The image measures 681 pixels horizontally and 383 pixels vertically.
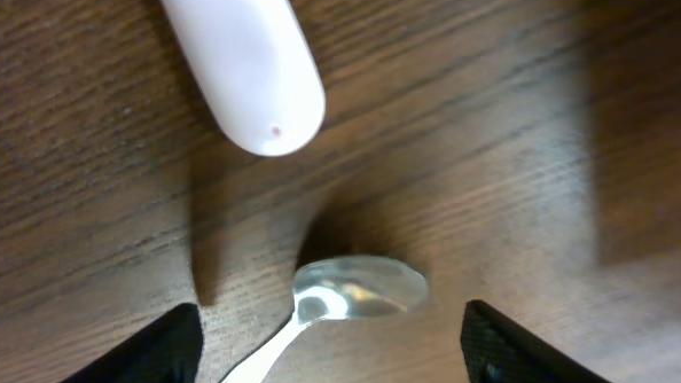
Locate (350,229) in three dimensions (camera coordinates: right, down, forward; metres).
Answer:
(0.002, 0.010, 0.093)

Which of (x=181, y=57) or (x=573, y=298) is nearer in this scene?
(x=181, y=57)

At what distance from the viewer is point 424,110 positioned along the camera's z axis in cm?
8.1

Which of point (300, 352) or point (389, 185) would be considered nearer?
point (389, 185)

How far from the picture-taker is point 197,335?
9.9 centimetres

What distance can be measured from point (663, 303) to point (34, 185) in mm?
173

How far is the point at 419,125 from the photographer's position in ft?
0.271

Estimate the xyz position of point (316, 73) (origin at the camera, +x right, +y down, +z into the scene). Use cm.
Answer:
(-0.5, -2.3, 7.3)

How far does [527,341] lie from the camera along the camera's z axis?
7.1 cm

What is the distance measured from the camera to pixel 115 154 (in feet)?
0.264

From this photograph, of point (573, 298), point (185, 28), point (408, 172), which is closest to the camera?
point (185, 28)

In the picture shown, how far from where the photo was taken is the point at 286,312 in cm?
10.4

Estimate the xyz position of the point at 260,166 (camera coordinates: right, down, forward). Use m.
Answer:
(-0.018, -0.006, 0.084)

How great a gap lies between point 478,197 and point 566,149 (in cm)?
2.3

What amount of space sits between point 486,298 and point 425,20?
7.7 centimetres

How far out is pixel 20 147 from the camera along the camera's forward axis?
0.078 m

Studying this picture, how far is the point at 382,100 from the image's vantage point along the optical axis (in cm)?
7.9

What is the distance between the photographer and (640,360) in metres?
0.124

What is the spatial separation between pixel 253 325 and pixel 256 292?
1.2 centimetres

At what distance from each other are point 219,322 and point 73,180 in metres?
0.052

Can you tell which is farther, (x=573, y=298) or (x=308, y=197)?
(x=573, y=298)

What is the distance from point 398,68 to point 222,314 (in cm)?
7.9

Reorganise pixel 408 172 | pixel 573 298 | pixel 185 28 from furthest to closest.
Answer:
1. pixel 573 298
2. pixel 408 172
3. pixel 185 28
